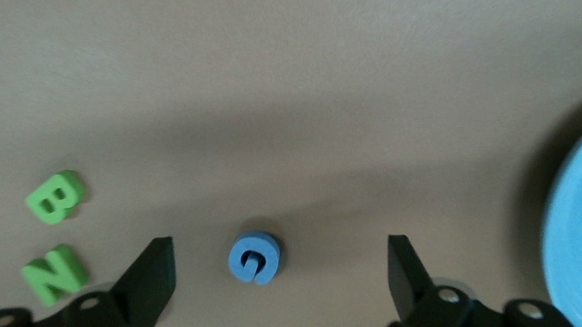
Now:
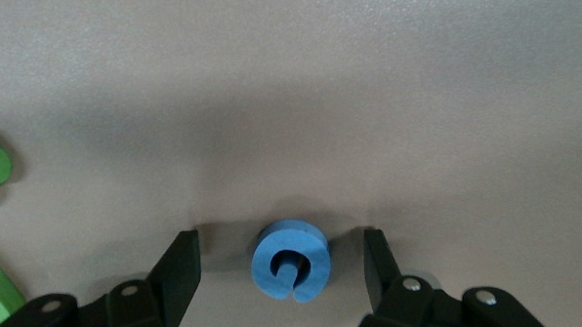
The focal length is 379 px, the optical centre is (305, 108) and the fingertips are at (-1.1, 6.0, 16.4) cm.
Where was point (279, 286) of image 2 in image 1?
[246, 273]
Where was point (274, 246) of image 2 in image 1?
[243, 248]
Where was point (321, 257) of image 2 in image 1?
[272, 256]
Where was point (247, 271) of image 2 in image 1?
[226, 263]
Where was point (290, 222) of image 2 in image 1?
[253, 232]
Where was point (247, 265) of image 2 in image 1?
[226, 259]
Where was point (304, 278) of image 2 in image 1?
[261, 269]
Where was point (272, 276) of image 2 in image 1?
[242, 267]
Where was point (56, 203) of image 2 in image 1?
[109, 216]
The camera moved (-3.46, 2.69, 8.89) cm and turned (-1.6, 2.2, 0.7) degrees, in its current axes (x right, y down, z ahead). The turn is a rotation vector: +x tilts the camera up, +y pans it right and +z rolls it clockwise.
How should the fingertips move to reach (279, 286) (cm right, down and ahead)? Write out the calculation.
Match in image 1: (246, 273)
Lens distortion: small
With the camera's turn undone = (246, 273) rotated by (1.6, -2.2, -0.7) degrees = (234, 262)
Parallax in x = 234 − 279 = -45 px
Pixels from centre = 234 − 305 = -71 px
Depth = (focal length × move right − pixels from centre × move ahead) / parallax = (379 × (-3.46) − (-71) × 8.89) / (-45) = (-1311.34 − (-631.19)) / (-45) = -680.15 / (-45) = 15.1 cm
Right of the camera = (x − centre x) × depth / focal length = (279 − 305) × 15.1 / 379 = -1.0 cm
Down from the camera = (y − centre y) × depth / focal length = (286 − 108) × 15.1 / 379 = 7.1 cm
Offset = (right, down, depth) − fingertips = (-1.0, 7.1, 15.1) − (-1.1, 6.0, 16.4) = (0.1, 1.1, -1.3) cm
Between the fingers? maybe
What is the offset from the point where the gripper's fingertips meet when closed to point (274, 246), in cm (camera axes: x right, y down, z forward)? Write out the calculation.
Match in image 1: (243, 248)
Lens distortion: small
With the camera's turn undone = (243, 248) rotated by (1.6, -2.2, -0.7) degrees = (230, 238)
Parallax in x = 230 − 274 = -44 px
Pixels from centre = 230 − 305 = -75 px
Depth = (focal length × move right − pixels from centre × move ahead) / parallax = (379 × (-3.46) − (-75) × 8.89) / (-44) = (-1311.34 − (-666.75)) / (-44) = -644.59 / (-44) = 14.6 cm
Right of the camera = (x − centre x) × depth / focal length = (274 − 305) × 14.6 / 379 = -1.2 cm
Down from the camera = (y − centre y) × depth / focal length = (246 − 108) × 14.6 / 379 = 5.3 cm
Offset = (right, down, depth) − fingertips = (-1.2, 5.3, 14.6) − (-1.1, 6.0, 16.4) = (-0.1, -0.7, -1.8) cm
Between the fingers? yes
